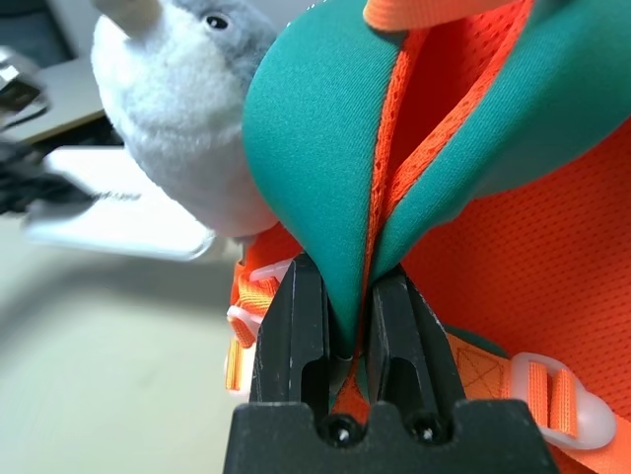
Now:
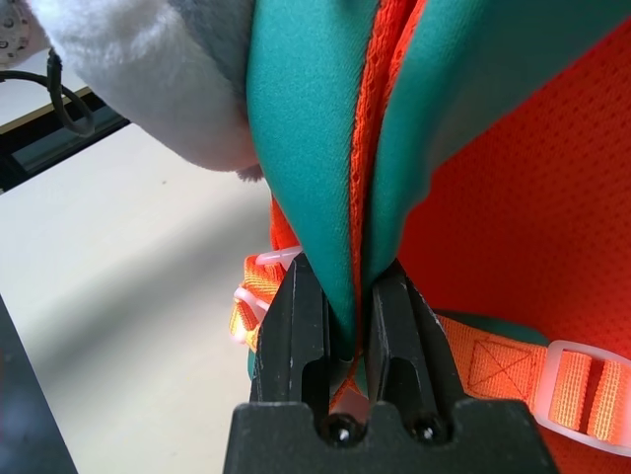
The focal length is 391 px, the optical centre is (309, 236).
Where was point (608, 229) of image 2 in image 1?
hidden
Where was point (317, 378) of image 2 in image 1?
on the gripper
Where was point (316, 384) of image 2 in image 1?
on the gripper
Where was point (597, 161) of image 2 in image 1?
hidden
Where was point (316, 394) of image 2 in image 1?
on the gripper
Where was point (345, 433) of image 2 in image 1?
on the gripper
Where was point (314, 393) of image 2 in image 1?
on the gripper
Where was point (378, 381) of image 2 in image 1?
on the gripper
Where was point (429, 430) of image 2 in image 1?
on the gripper
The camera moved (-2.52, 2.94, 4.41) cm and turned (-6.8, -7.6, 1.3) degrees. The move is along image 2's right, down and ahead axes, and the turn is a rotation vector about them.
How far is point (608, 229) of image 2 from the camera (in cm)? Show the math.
Same point in image 1: hidden, so can't triangulate
Depth ≈ 13.8 cm
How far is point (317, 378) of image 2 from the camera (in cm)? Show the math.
Same point in image 1: it moves with the camera, so can't triangulate
Depth ≈ 8.3 cm
